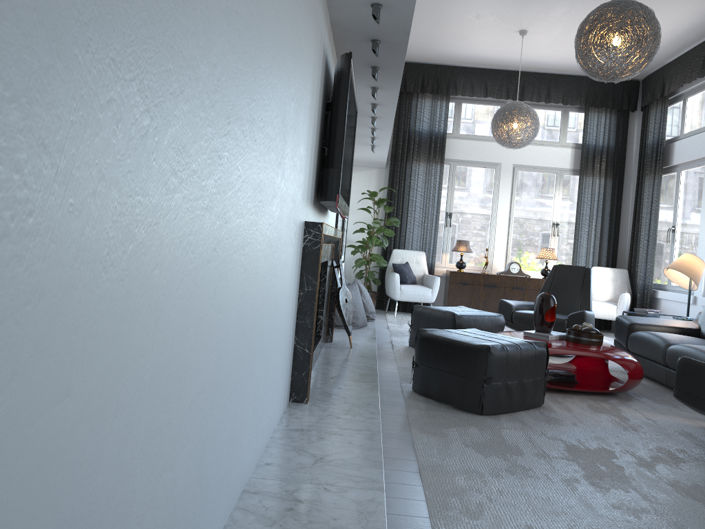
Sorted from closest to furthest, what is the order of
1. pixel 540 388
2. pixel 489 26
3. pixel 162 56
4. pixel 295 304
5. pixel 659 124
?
1. pixel 162 56
2. pixel 295 304
3. pixel 540 388
4. pixel 489 26
5. pixel 659 124

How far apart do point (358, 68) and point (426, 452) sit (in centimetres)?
223

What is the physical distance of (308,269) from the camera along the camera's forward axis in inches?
101

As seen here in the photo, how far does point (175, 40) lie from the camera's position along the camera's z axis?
2.69ft

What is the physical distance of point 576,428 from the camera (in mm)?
3119

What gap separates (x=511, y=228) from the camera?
8126 mm

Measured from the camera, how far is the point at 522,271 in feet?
25.3

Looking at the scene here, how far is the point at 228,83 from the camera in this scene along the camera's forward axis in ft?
3.67

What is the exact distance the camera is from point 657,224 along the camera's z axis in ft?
23.6

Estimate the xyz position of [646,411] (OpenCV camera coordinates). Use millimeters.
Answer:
(1716, 1000, 3557)

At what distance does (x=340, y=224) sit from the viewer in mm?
5153

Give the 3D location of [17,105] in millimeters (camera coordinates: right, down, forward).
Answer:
(-263, -105, 479)

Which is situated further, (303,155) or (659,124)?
(659,124)

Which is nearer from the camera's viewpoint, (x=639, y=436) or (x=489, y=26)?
(x=639, y=436)

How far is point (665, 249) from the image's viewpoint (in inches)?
286

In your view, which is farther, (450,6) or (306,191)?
(450,6)

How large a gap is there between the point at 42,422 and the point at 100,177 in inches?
9.7

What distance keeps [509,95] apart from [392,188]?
1.94 metres

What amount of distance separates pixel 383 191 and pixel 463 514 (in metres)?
6.41

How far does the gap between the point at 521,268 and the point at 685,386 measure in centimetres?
495

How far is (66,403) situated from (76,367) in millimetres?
36

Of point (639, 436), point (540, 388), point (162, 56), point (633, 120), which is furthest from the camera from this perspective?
point (633, 120)

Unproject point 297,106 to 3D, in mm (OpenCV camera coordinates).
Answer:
(-185, -446, 2040)
